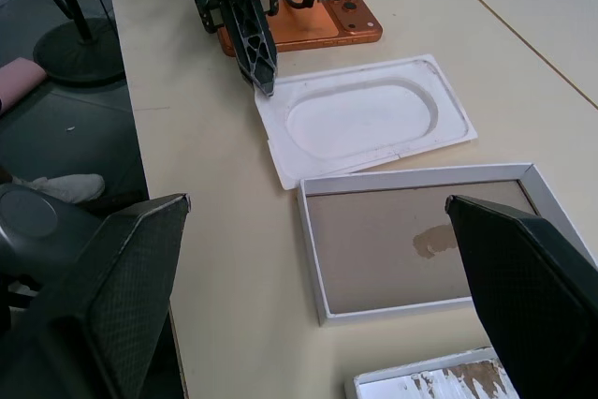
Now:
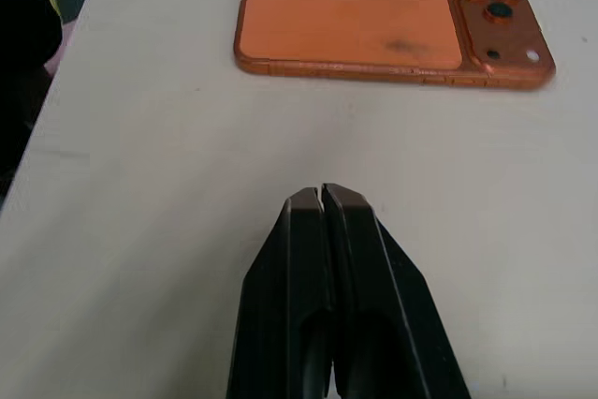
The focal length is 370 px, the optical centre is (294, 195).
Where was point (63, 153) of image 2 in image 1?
[153, 97]
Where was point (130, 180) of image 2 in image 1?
[196, 101]
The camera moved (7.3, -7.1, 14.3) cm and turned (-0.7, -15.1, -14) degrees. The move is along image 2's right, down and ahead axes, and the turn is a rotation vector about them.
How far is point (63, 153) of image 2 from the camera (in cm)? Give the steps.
Same point in image 1: (153, 97)
Lens distortion: small
Corrected for the turn = (153, 97) rotated by (0.7, 15.1, 14) degrees = (282, 79)
Shift in x = 282 - 63 = 219 px
Pixels from centre = 282 - 294 = -12 px
Depth = (focal length * move right - pixels from centre * move ahead) / shift = (370 * 7.3 - (-12) * 14.3) / 219 = (2701 - (-171.6)) / 219 = 2872.6 / 219 = 13.1 cm
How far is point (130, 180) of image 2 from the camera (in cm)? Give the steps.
Same point in image 1: (196, 101)
Lens distortion: small
Corrected for the turn = (196, 101) rotated by (0.7, 15.1, 14) degrees = (320, 90)
Shift in x = 320 - 130 = 190 px
Pixels from centre = 320 - 294 = 26 px
Depth = (focal length * move right - pixels from centre * move ahead) / shift = (370 * 7.3 - 26 * 14.3) / 190 = (2701 - 371.8) / 190 = 2329.2 / 190 = 12.3 cm
